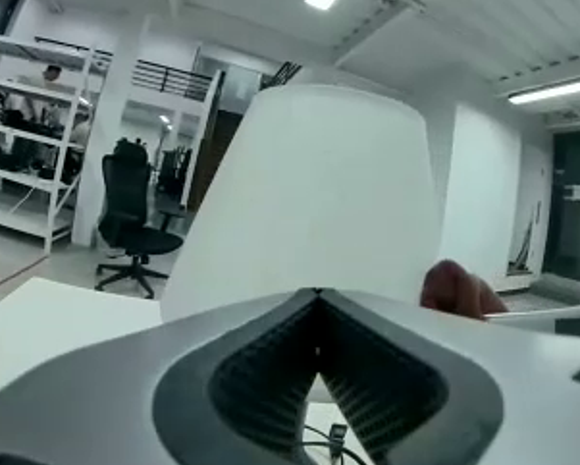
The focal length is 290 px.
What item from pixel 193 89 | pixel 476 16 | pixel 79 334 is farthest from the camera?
pixel 193 89

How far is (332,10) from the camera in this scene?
2.309 m

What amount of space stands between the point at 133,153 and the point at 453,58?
11.571 ft

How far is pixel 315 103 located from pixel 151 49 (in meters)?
7.959

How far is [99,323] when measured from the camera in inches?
20.08

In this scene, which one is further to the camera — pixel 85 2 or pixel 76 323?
pixel 85 2

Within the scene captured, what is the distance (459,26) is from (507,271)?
3402mm

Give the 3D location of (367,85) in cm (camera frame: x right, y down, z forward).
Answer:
(110.4, -205.2, 366.4)

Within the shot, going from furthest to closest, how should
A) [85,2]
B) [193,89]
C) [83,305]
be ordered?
[193,89]
[85,2]
[83,305]

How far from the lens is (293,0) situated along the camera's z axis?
226.6 cm

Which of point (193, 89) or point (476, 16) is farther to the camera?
point (193, 89)

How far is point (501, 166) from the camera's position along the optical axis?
3147mm

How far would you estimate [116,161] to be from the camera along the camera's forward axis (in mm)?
2112

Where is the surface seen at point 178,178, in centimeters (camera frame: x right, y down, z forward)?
(-249.2, -111.4, 621.2)

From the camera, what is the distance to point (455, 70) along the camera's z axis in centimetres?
275.3

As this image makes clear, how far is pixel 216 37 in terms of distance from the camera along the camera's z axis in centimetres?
279.2

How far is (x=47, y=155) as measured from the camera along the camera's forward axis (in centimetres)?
262.6

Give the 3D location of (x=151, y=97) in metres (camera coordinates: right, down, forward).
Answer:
(-3.657, -3.279, 6.555)

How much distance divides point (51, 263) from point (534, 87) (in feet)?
16.210

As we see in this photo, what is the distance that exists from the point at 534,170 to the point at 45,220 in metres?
6.097

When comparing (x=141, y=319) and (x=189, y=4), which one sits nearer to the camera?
(x=141, y=319)

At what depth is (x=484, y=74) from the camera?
9.096 feet

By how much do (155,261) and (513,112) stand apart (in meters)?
4.771
